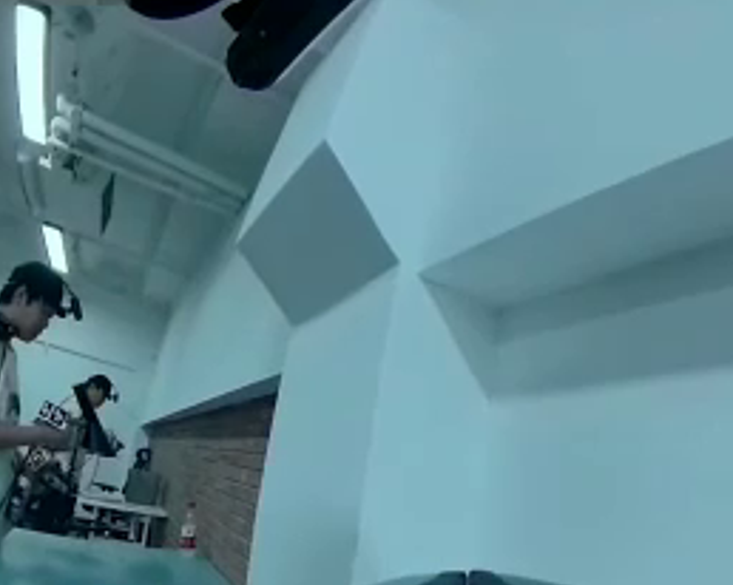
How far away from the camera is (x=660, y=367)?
0.390m

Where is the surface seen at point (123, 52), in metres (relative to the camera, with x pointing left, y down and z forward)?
(1.468, -1.438, 2.415)

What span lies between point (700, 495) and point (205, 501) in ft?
6.469

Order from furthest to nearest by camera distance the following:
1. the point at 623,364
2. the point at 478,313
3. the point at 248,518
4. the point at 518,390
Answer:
the point at 248,518 → the point at 478,313 → the point at 518,390 → the point at 623,364

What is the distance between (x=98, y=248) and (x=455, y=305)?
4.752m

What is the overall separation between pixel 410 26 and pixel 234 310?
52.27 inches

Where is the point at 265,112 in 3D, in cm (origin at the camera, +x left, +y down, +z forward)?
(58.8, -102.5, 248.1)

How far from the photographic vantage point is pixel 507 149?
0.528 meters

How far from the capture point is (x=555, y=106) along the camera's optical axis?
48.0 cm

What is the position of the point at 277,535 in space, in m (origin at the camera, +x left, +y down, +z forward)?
(0.158, 0.380, 0.632)

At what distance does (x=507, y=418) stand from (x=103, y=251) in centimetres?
486.9

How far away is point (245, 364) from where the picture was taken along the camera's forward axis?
1.354 meters

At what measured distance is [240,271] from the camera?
201.9cm

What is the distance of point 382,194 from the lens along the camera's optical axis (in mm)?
607

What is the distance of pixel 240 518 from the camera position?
1.366 m

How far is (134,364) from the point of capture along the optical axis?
5030mm

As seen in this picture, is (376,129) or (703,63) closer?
(703,63)

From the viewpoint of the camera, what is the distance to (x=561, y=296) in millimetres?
553

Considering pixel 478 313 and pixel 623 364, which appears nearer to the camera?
pixel 623 364

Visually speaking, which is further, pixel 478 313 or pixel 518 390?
pixel 478 313

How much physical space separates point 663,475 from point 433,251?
39.5 cm

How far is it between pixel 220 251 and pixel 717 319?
2940mm

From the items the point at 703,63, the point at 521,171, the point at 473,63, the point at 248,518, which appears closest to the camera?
the point at 703,63
